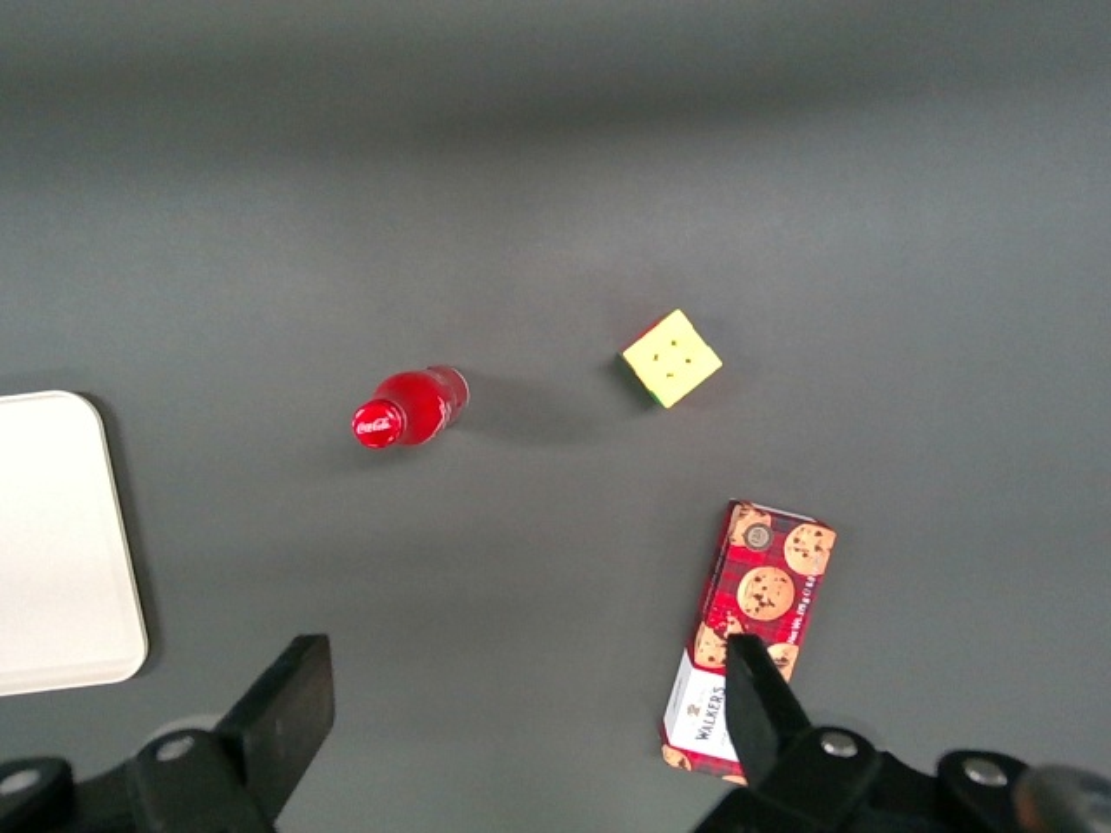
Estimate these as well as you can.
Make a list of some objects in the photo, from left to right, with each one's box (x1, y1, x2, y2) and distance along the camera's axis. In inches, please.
1. white tray: [0, 392, 148, 696], 23.6 in
2. red Coca-Cola bottle: [352, 366, 469, 448], 17.1 in
3. yellow cube: [621, 309, 722, 408], 20.5 in
4. red cookie box: [661, 502, 837, 783], 21.9 in

